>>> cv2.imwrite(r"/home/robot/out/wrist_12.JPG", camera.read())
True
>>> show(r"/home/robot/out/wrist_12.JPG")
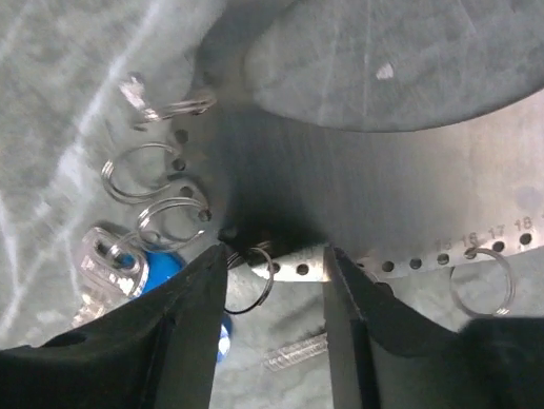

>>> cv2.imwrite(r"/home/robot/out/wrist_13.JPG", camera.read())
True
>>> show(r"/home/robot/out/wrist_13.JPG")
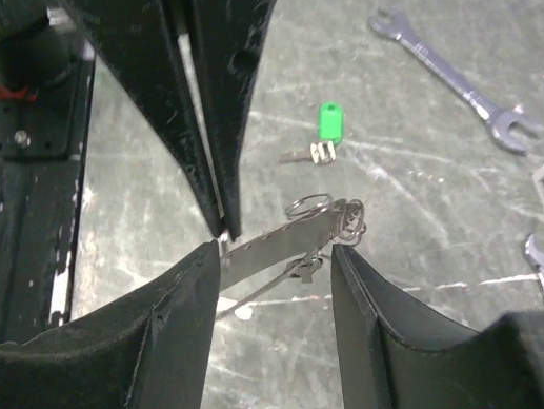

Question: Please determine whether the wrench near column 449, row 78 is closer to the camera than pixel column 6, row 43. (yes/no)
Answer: no

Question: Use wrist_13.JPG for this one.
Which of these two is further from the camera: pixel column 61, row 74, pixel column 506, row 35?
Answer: pixel column 506, row 35

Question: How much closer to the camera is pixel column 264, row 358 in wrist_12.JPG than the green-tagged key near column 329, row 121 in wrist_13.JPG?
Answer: 267 millimetres

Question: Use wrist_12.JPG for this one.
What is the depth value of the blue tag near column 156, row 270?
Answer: 157 millimetres

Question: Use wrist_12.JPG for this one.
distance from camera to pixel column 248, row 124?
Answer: 142 millimetres

